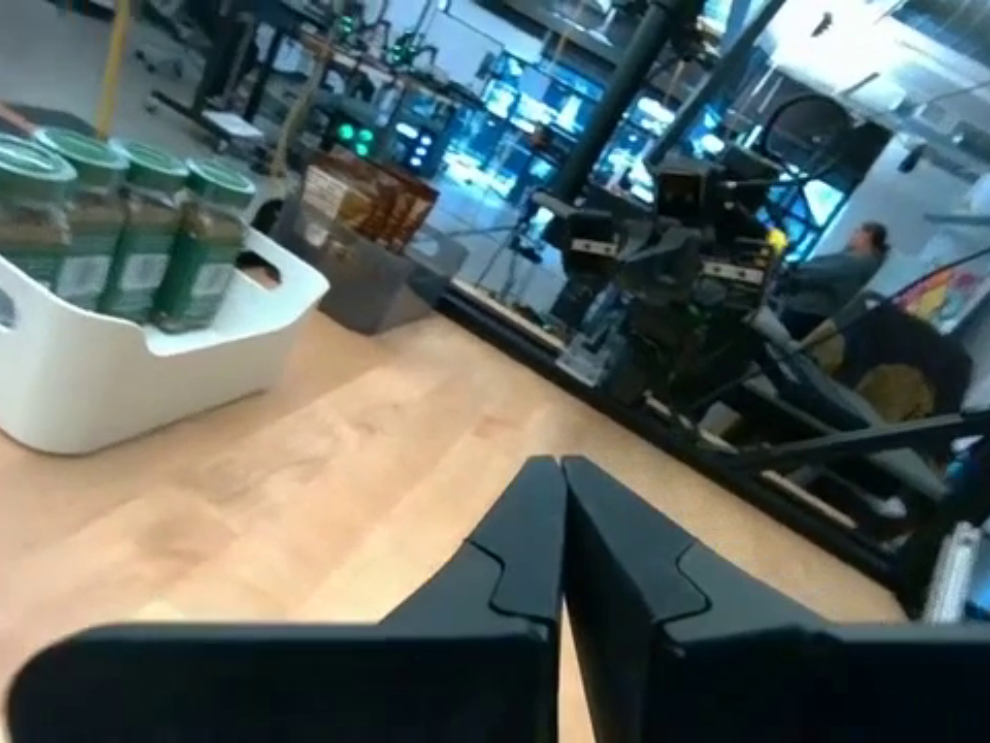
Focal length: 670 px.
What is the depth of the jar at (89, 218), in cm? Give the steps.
Physical size ≈ 9.0 cm
Endpoints: (78, 132), (100, 297)
Size in pixels = √((100 − 78)² + (297 − 132)²) = 166 px
Distance from the camera = focal length × physical size / size in pixels = 670 × 9.0 / 166 = 36.3 cm
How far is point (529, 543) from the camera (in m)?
0.074
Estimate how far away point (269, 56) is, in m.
3.982
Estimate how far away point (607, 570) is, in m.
0.072
